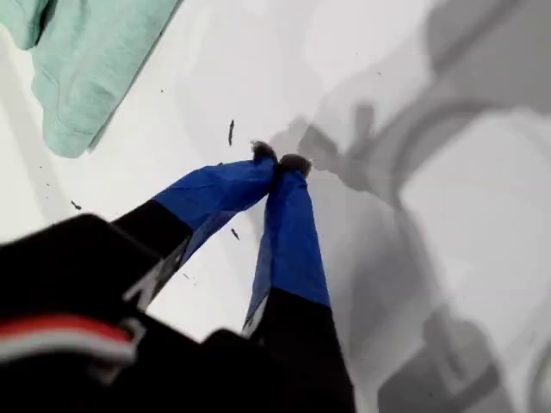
The range from the camera to pixel (368, 295) is 18 cm.
The camera's distance to pixel (219, 55) is greater than its distance to pixel (299, 18) by 3 cm.
Between pixel (485, 21) and pixel (377, 74), the one that comes first in depth is pixel (485, 21).
Ranking pixel (394, 269) and pixel (510, 169) by depth, the farther comes out as pixel (394, 269).
